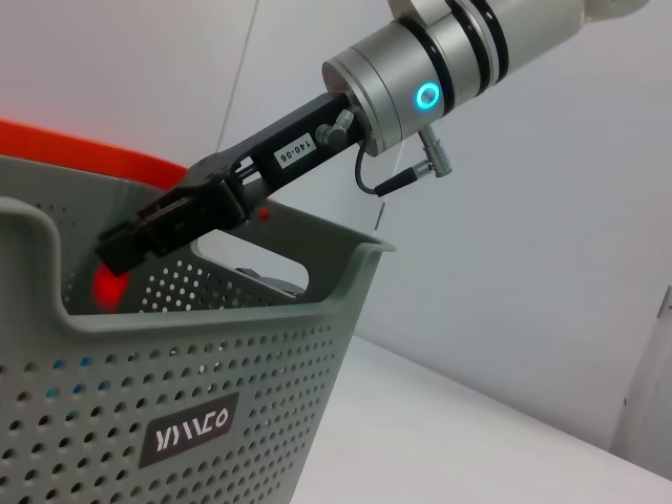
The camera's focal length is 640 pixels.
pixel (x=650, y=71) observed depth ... 81 centimetres
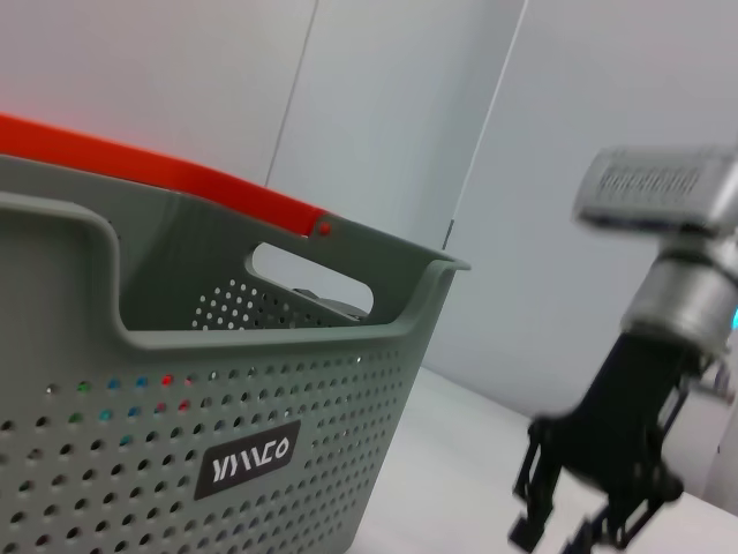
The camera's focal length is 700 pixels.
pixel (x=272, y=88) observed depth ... 59 centimetres
